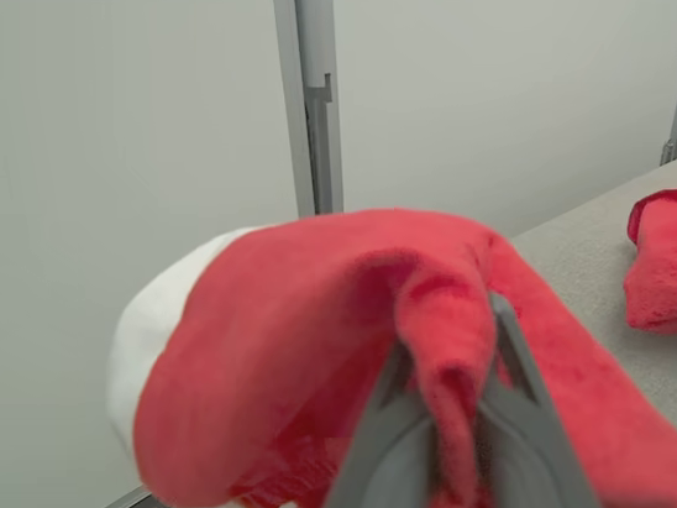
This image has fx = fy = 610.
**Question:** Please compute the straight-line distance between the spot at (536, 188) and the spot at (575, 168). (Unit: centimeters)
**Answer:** 13.1 cm

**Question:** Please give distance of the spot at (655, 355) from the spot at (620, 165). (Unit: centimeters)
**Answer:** 96.6 cm

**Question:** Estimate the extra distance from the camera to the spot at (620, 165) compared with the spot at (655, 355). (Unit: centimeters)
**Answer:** 83.8 cm

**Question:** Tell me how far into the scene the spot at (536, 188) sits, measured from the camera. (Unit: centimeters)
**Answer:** 109.8 cm

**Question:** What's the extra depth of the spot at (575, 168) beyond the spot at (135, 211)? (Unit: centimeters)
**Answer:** 50.6 cm

